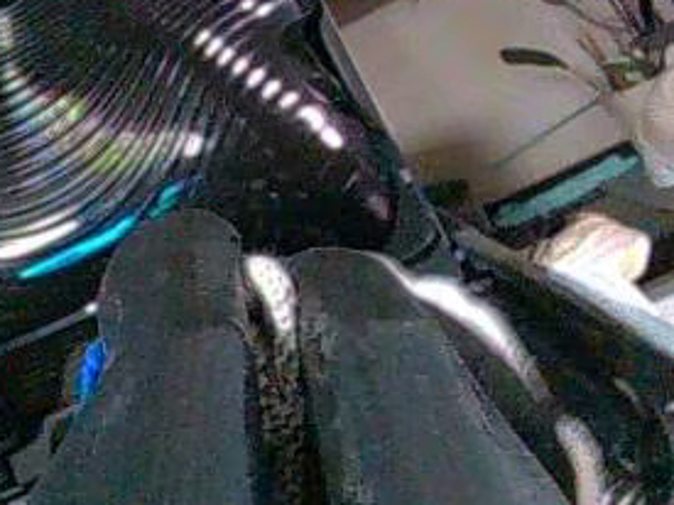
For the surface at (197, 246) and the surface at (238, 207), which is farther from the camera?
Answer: The surface at (238, 207).
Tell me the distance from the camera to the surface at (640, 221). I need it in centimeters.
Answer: 121.1 cm.
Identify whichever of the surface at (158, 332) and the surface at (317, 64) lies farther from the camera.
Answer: The surface at (317, 64).
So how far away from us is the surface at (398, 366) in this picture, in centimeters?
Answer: 7.4 cm.
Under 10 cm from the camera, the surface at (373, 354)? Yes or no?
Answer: Yes.
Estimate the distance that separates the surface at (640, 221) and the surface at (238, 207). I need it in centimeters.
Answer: 61.1 cm.
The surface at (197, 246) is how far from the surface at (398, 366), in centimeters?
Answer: 2.5 cm.
